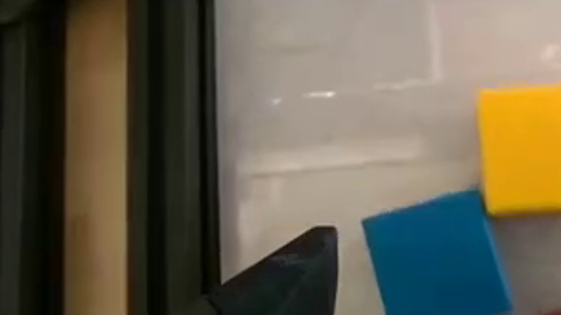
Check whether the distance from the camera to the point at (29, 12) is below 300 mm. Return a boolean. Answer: True
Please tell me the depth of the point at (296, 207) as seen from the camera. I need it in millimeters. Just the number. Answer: 186
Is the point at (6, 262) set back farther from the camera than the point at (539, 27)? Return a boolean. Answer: True
